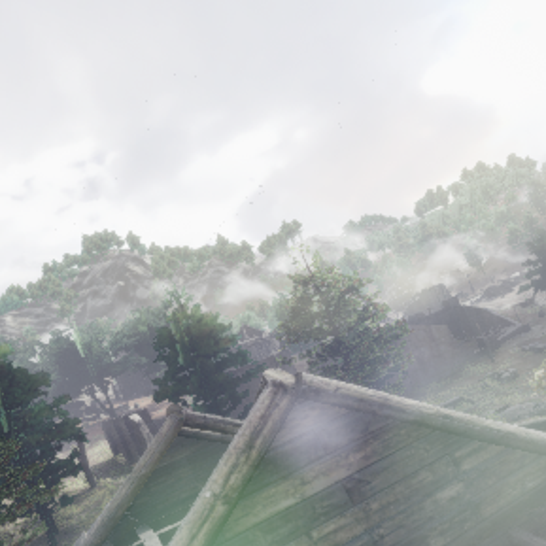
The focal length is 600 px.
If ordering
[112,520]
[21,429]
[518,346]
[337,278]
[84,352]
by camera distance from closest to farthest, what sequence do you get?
[112,520], [337,278], [21,429], [518,346], [84,352]

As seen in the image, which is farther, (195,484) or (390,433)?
(195,484)

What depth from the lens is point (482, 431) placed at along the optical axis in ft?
25.4

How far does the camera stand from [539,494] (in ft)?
25.6

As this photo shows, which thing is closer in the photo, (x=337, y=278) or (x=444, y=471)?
(x=444, y=471)

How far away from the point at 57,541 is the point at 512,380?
1271 inches

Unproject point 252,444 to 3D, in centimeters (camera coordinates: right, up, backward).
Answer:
(-21, -201, -684)

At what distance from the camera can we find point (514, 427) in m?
7.98

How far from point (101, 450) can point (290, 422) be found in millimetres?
57467

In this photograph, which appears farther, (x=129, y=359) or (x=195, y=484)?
(x=129, y=359)

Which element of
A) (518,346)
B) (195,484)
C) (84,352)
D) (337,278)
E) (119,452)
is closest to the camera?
(195,484)

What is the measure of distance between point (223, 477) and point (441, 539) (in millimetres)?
3009

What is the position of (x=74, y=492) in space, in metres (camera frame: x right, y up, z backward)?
(-13.56, -15.68, -43.28)

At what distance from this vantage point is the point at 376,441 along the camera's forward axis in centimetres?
735

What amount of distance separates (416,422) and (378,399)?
623 mm

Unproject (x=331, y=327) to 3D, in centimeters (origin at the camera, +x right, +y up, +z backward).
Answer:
(294, -283, -2881)

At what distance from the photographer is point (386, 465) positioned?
731 cm

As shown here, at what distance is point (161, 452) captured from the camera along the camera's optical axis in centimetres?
1535

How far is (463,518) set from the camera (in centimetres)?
742

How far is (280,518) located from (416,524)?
5.98 feet

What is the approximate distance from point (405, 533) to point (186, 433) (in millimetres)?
13996

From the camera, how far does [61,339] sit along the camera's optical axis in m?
79.3

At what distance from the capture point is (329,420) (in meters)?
7.24
